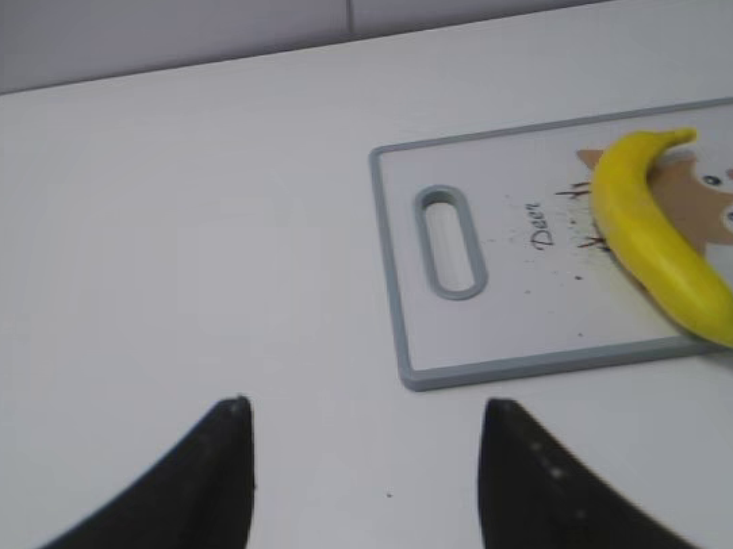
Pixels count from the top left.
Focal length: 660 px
true distance the point at 491,185 to the point at 346,183 = 0.11 m
the point at 449,354 observed depth = 0.41 m
camera-to-point at 683,222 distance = 0.46 m
